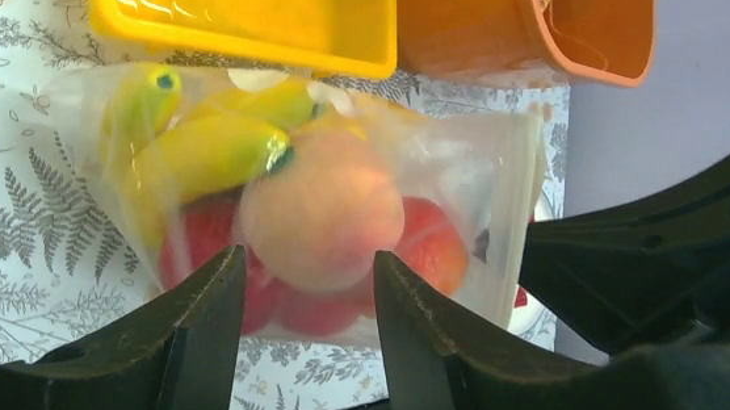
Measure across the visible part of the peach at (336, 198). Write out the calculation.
True span ≈ 6.6 cm
Edges: (266, 267), (379, 158)
Span in the image = √((379 − 266)² + (267 − 158)²) = 157 px
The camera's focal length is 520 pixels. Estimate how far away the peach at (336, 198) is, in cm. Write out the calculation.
Distance = focal length × true span / span in the image = 520 × 6.6 / 157 = 21.9 cm
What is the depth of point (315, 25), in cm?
45.4
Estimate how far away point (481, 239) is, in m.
0.214
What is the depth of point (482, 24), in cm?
41.6
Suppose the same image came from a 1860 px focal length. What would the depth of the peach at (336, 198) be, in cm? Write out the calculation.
Distance = focal length × true span / span in the image = 1860 × 6.6 / 157 = 78.2 cm
